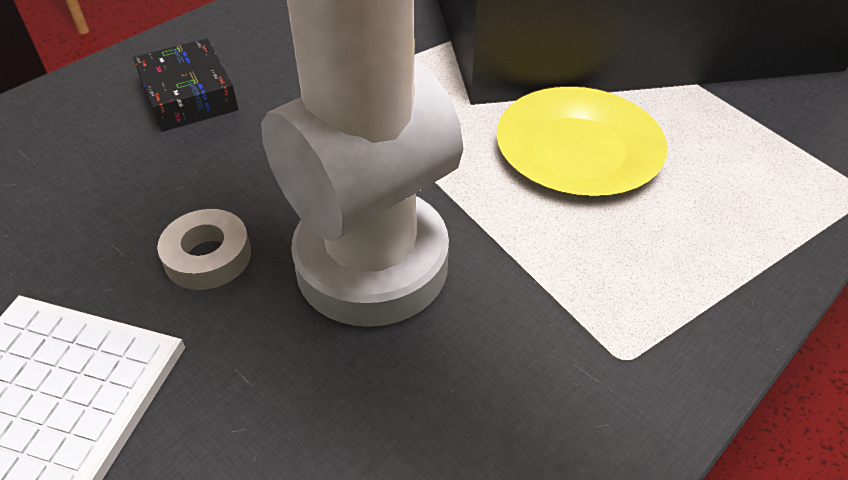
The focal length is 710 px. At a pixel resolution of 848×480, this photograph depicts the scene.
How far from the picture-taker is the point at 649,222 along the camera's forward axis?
1.865 ft

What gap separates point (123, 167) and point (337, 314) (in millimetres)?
261

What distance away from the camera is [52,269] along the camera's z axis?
1.768 feet

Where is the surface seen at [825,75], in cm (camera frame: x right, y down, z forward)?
(40.0, -16.4, 70.9)

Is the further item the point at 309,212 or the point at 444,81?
the point at 444,81

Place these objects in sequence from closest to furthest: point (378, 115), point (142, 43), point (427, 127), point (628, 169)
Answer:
1. point (378, 115)
2. point (427, 127)
3. point (628, 169)
4. point (142, 43)

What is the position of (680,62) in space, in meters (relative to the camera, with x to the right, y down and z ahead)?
(0.242, -0.167, 0.672)

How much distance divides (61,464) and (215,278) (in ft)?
0.519

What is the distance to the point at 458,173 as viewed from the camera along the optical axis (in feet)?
1.994

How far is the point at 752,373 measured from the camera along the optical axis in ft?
1.566

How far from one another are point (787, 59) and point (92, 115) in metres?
0.664

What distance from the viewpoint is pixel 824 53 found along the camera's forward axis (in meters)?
0.689

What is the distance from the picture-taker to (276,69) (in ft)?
2.350

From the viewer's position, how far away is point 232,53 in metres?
0.736

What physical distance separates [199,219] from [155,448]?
0.591ft

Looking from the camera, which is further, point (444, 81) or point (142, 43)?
point (142, 43)

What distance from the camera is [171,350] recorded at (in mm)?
474
